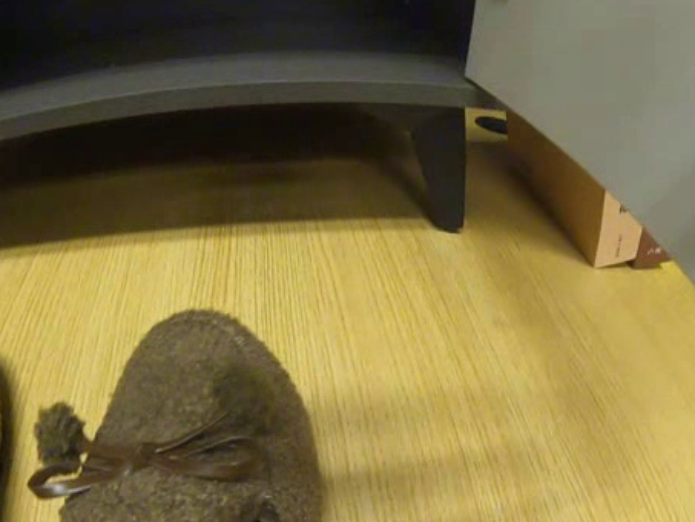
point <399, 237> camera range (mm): 372
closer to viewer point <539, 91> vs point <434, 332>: point <539, 91>
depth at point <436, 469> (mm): 221
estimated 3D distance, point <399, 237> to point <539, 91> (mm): 184
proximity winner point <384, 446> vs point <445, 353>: point <384, 446>
